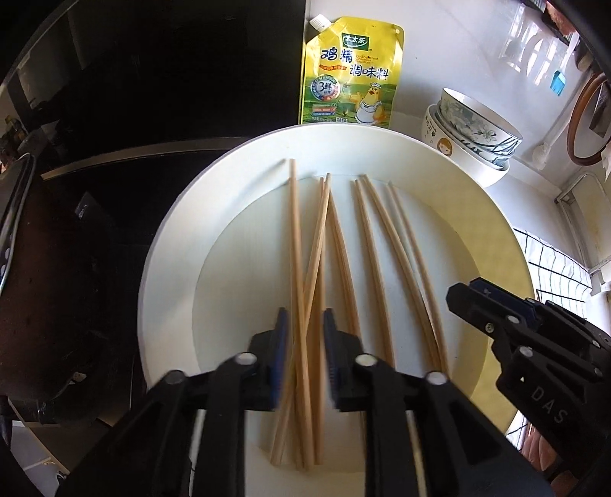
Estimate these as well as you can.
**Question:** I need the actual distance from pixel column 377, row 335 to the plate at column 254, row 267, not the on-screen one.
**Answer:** 106 millimeters.

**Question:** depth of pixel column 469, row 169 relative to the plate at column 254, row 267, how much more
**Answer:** 35 millimeters.

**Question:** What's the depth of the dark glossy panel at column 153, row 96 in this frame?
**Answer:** 190 millimeters.

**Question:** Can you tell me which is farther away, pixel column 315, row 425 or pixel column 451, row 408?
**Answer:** Pixel column 315, row 425.

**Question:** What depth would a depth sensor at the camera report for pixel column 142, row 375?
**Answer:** 149 millimeters.

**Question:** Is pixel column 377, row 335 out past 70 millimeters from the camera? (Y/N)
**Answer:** Y.

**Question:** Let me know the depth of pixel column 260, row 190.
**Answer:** 199 millimeters.

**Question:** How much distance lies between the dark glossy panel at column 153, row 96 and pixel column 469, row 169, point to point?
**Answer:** 390 millimeters.

